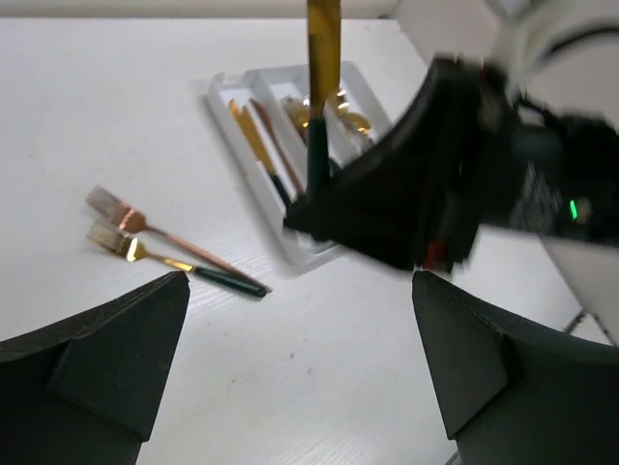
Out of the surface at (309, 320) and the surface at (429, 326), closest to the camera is the surface at (429, 326).
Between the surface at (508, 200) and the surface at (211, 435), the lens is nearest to the surface at (508, 200).
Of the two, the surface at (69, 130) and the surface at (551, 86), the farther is the surface at (551, 86).
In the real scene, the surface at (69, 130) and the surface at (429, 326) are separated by 441 millimetres, point to point.
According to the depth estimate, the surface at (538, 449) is 72 millimetres from the camera.
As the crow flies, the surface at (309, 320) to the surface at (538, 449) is 387 millimetres.
